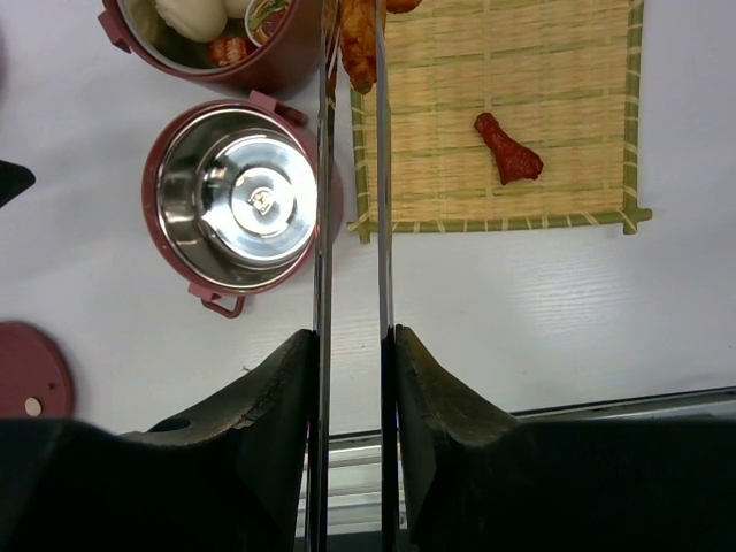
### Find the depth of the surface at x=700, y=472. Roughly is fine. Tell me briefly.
Approximately 0.03 m.

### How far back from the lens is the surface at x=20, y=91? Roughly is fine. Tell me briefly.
About 0.42 m from the camera.

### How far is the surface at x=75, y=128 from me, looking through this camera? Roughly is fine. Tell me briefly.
Somewhere near 0.42 m.

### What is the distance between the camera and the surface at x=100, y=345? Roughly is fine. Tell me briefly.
0.46 m from the camera.

